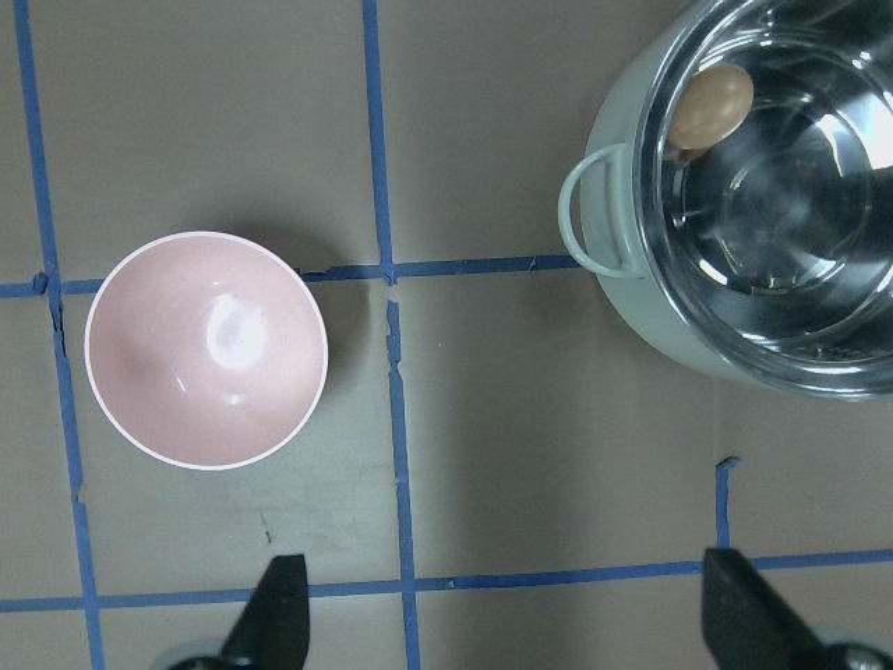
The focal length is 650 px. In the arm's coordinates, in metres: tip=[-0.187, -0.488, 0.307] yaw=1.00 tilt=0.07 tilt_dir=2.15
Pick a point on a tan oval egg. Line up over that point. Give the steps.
Tan oval egg: pixel (717, 97)
Spot straight below the gripper: (459, 393)
Gap right in the image ≈ 0.157 m
Gap up in the image ≈ 0.185 m
Image right, in the arm's axes = (cos(yaw), sin(yaw)) = (cos(1.00), sin(1.00)) = (0.540, 0.841)
Image up, in the arm's axes = (-sin(yaw), cos(yaw)) = (-0.841, 0.540)
Move = gap right · image right + gap up · image up = 0.157 · (0.540, 0.841) + 0.185 · (-0.841, 0.540) = (-0.071, 0.232) m
New position = tip + move = (-0.187, -0.488) + (-0.071, 0.232) = (-0.258, -0.256) m
Distance to move = √((-0.071)² + 0.232²) = 0.243 m
Already lined up (within 0.02 m)? 0.243 ≥ 0.02, so no
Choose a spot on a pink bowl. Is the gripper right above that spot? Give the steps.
Pink bowl: pixel (205, 349)
Spot straight below the gripper: (459, 393)
Gap right in the image ≈ -0.179 m
Gap up in the image ≈ 0.037 m
Image right, in the arm's axes = (cos(yaw), sin(yaw)) = (cos(1.00), sin(1.00)) = (0.540, 0.841)
Image up, in the arm's axes = (-sin(yaw), cos(yaw)) = (-0.841, 0.540)
Move = gap right · image right + gap up · image up = -0.179 · (0.540, 0.841) + 0.037 · (-0.841, 0.540) = (-0.128, -0.131) m
New position = tip + move = (-0.187, -0.488) + (-0.128, -0.131) = (-0.315, -0.619) m
Distance to move = √((-0.128)² + (-0.131)²) = 0.183 m
Lined up (within 0.02 m)? 0.183 ≥ 0.02, so no
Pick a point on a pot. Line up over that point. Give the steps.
Pot: pixel (743, 254)
Spot straight below the gripper: (459, 393)
Gap right in the image ≈ 0.189 m
Gap up in the image ≈ 0.093 m
Image right, in the arm's axes = (cos(yaw), sin(yaw)) = (cos(1.00), sin(1.00)) = (0.540, 0.841)
Image up, in the arm's axes = (-sin(yaw), cos(yaw)) = (-0.841, 0.540)
Move = gap right · image right + gap up · image up = 0.189 · (0.540, 0.841) + 0.093 · (-0.841, 0.540) = (0.024, 0.209) m
New position = tip + move = (-0.187, -0.488) + (0.024, 0.209) = (-0.163, -0.279) m
Distance to move = √(0.024² + 0.209²) = 0.210 m
Already lined up (within 0.02 m)? 0.210 ≥ 0.02, so no
